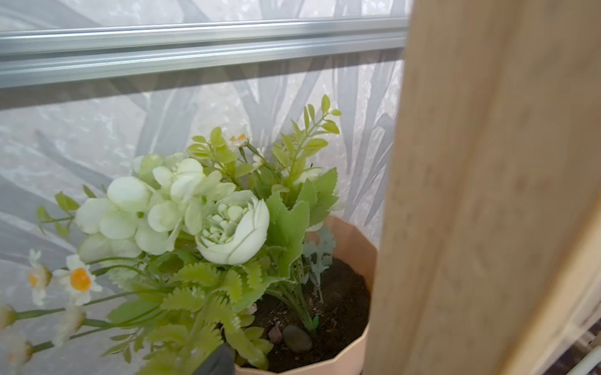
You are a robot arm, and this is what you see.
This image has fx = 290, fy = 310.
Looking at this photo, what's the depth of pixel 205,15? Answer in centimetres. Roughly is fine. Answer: approx. 28 cm
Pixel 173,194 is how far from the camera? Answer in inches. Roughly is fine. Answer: approx. 7 in
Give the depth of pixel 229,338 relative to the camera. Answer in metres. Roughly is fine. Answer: approx. 0.22 m
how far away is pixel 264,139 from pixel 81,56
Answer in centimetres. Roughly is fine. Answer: approx. 17 cm
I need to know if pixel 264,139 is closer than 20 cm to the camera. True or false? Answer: false
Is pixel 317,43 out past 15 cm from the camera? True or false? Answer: true
